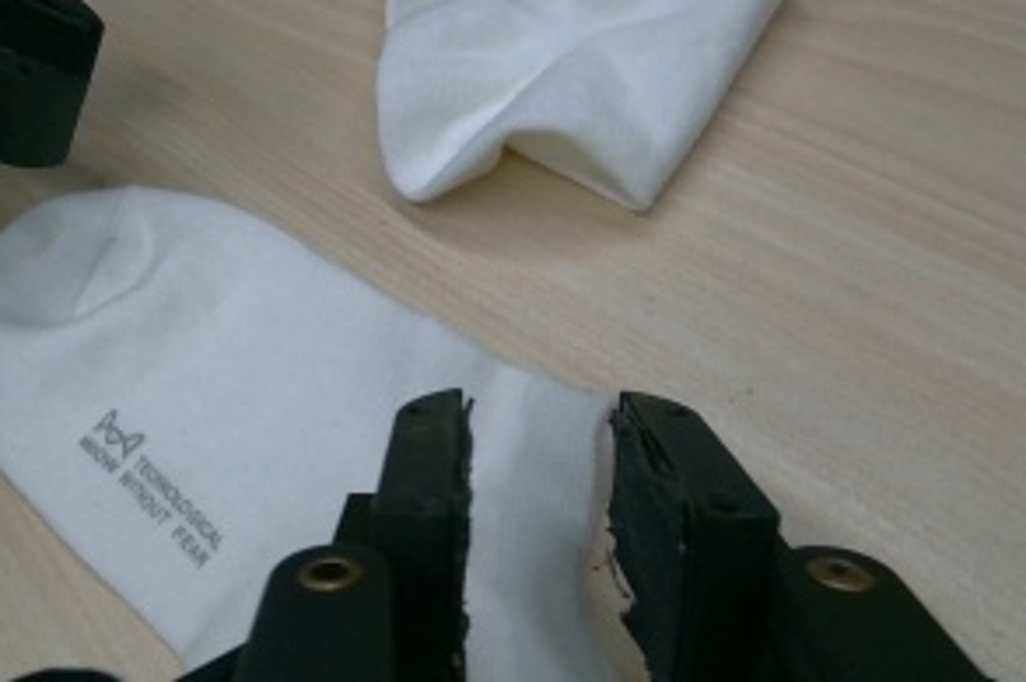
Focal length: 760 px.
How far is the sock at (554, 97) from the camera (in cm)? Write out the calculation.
True size ≈ 7.5 cm
Edges: (379, 97), (719, 97)
Apparent size = 719 − 379 = 340 px
Depth = focal length × true size ÷ apparent size = 760 × 7.5 ÷ 340 = 16.8 cm
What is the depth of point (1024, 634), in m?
0.117
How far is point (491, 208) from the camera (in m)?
0.174
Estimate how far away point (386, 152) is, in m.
0.173
